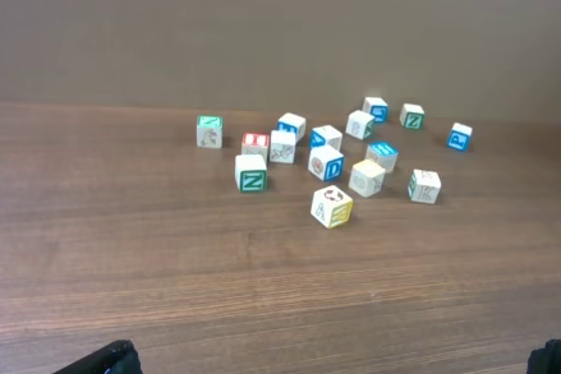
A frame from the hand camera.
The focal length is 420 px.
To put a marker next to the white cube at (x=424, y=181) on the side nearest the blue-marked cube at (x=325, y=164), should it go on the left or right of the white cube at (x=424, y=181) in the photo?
Left
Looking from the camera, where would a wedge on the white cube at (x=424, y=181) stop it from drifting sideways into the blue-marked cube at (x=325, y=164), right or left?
Left
